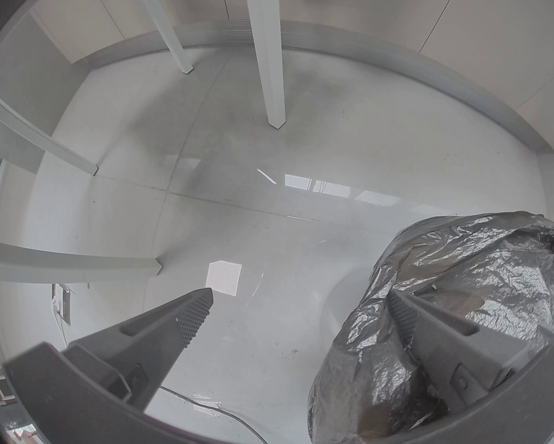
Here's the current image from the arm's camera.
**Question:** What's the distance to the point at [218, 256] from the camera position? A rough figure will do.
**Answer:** 317 millimeters

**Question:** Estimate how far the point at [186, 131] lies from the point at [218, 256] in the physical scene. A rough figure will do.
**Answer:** 276 millimeters

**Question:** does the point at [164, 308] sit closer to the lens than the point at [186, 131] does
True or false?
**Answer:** true

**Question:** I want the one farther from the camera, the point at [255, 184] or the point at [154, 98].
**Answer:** the point at [154, 98]

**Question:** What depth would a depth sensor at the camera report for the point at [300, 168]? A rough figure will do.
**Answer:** 329 millimeters

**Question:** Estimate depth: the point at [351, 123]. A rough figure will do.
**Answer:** 336 millimeters

